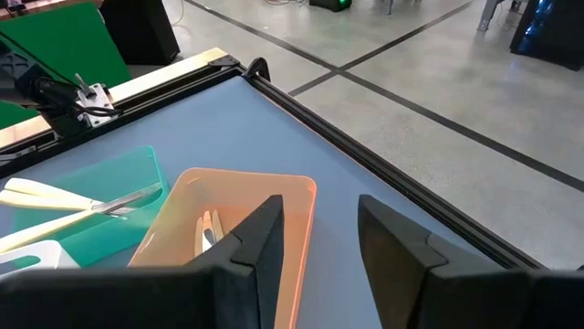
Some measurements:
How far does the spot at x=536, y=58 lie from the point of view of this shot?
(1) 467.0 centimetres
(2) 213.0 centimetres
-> 2
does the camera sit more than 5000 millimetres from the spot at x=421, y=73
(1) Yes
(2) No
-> 2
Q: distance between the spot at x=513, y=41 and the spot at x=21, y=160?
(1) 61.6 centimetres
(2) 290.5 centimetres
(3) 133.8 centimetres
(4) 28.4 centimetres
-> 2
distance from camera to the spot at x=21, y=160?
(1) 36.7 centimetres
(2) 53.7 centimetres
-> 2
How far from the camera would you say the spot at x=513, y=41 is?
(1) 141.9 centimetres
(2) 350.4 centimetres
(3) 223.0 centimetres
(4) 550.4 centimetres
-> 3
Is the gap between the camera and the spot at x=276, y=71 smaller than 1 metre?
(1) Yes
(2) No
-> 2
